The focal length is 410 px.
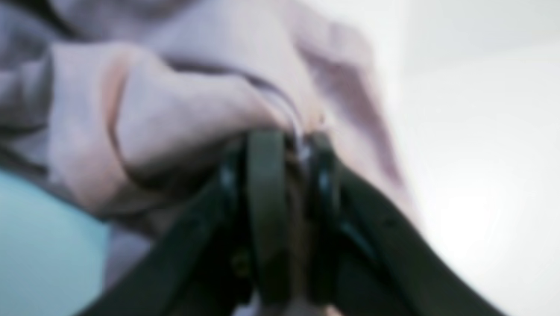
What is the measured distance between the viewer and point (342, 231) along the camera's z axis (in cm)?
8.9

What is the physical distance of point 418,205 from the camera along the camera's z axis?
0.23 meters

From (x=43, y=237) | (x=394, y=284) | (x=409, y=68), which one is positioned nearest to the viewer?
(x=394, y=284)

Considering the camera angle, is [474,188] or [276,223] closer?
[276,223]

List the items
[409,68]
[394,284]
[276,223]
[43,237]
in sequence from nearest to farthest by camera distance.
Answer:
[394,284], [276,223], [43,237], [409,68]

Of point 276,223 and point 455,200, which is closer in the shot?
point 276,223

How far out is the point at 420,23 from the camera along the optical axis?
0.26 metres

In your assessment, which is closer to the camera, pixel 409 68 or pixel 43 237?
pixel 43 237

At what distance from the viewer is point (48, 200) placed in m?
0.20

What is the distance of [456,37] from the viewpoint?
0.26 m

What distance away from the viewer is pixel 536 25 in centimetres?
27.2

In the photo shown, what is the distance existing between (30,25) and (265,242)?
0.15m

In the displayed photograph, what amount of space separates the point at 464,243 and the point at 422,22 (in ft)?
0.45

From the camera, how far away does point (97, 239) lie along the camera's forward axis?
0.639 feet

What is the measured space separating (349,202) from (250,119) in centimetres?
4.0

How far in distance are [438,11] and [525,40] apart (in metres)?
0.06

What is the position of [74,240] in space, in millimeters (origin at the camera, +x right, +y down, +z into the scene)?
(-96, 39, 193)

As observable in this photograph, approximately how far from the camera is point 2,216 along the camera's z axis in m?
0.19

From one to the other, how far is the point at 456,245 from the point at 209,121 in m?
0.17

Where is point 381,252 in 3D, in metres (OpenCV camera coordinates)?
(0.019, 0.018, 0.074)

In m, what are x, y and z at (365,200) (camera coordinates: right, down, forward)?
(0.019, 0.010, 0.091)

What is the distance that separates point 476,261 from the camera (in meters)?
0.23

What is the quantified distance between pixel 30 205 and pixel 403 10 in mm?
231
